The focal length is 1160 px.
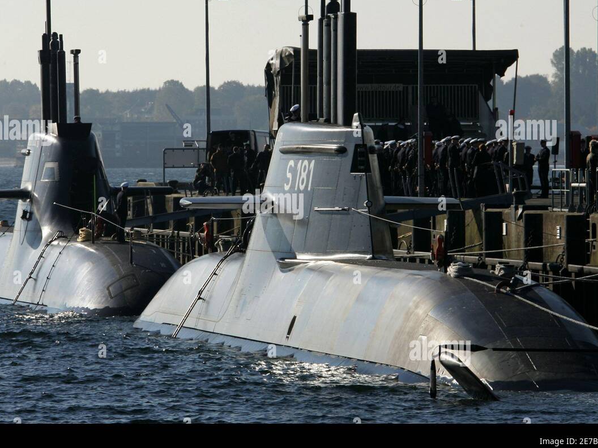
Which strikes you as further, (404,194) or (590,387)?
(404,194)

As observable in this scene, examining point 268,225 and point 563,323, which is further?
point 268,225

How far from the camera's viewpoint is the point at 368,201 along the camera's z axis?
774 inches

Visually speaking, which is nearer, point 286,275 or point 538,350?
point 538,350

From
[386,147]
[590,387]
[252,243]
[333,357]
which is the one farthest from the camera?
[386,147]

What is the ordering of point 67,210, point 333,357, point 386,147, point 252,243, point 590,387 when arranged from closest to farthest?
point 590,387 < point 333,357 < point 252,243 < point 67,210 < point 386,147

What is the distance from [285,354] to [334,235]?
7.65 feet

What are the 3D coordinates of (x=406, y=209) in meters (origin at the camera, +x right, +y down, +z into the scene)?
(2.40, -0.32, 25.84)

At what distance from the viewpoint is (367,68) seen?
39438 millimetres

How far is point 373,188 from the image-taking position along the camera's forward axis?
65.1 ft

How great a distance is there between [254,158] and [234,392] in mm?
23274

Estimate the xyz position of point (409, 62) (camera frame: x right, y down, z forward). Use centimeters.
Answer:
(374, -548, 3944)

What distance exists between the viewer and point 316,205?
20.3 m

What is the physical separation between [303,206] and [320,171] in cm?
75

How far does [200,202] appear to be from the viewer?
67.2 ft

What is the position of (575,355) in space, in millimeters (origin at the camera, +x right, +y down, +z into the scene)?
(3768, 1794, 15868)

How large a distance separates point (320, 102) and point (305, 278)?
3.57m

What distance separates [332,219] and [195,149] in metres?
29.2

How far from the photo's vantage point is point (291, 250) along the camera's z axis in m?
21.0

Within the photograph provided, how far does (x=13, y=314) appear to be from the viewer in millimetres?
27187

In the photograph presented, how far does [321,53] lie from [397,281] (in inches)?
201

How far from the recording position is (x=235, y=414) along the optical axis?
634 inches

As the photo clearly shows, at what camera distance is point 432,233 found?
28.4 m
